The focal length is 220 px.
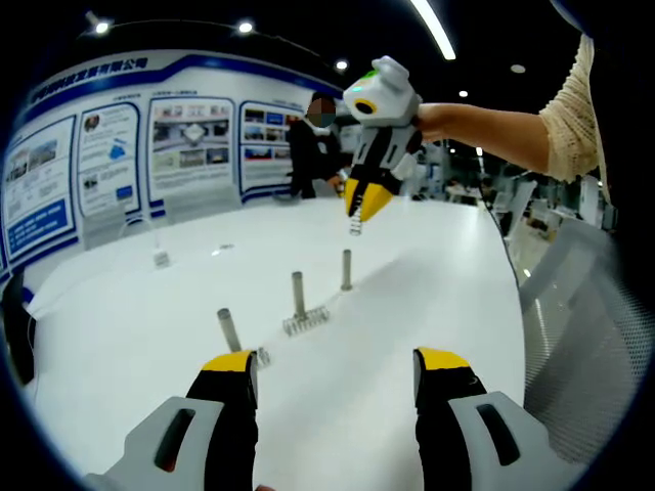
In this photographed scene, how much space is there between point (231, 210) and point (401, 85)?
1.07 metres

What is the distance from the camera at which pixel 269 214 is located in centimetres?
89.5

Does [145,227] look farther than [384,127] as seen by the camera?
Yes

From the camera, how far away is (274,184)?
2.42 m

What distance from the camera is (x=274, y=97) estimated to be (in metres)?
2.05

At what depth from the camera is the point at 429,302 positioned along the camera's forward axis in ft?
0.87

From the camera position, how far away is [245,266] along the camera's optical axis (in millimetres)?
378

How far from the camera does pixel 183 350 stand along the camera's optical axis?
17.2 cm

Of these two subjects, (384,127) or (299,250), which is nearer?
(384,127)

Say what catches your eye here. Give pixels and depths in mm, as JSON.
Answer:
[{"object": "person", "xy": [307, 152], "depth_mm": 1433}]

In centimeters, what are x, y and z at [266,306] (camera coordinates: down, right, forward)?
(7.1, -8.3, 26.4)

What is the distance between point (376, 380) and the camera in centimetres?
15.7

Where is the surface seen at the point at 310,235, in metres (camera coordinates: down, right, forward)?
(-0.039, -0.054, 0.572)

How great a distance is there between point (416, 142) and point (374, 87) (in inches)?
3.20

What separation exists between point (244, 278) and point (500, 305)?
403mm

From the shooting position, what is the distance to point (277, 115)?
2164mm

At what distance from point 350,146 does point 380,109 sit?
2.64 metres

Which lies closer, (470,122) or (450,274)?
(470,122)
